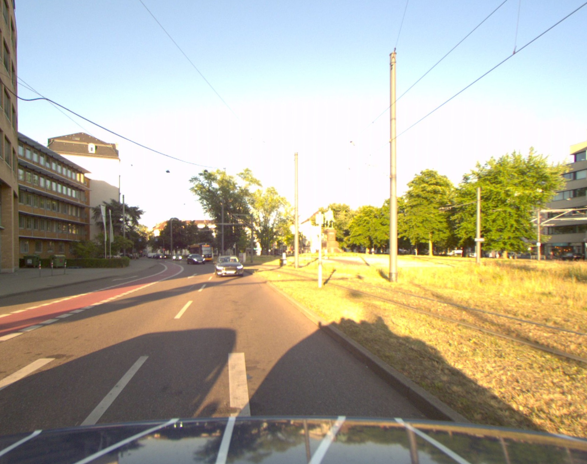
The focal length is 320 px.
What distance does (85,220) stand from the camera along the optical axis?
2058 inches

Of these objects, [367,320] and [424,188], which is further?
[424,188]

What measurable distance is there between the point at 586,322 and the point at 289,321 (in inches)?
265

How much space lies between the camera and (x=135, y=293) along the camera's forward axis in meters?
13.2

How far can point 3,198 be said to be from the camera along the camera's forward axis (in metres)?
21.4

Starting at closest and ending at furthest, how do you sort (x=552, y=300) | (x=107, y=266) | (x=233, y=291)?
(x=552, y=300), (x=233, y=291), (x=107, y=266)

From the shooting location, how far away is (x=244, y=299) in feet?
37.4

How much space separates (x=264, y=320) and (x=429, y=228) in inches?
2400

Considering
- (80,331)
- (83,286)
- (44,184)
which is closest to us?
(80,331)

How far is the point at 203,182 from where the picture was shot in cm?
6753

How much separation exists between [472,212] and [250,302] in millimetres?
55595

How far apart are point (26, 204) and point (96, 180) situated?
22.1 metres

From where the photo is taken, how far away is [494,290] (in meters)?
15.1

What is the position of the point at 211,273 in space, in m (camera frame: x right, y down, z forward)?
(-6.94, 3.43, 25.81)

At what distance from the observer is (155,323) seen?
736 centimetres

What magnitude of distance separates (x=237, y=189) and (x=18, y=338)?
6538 centimetres

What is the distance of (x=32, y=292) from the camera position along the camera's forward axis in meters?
13.0

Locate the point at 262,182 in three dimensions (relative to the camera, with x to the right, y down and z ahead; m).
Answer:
(-7.69, -11.05, 73.36)

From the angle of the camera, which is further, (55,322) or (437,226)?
(437,226)

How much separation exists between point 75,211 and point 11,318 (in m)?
51.1

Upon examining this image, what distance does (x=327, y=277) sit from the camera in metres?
21.6

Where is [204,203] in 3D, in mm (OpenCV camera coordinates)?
(-19482, -6142, 67289)

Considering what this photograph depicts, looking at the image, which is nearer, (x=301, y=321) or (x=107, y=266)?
(x=301, y=321)
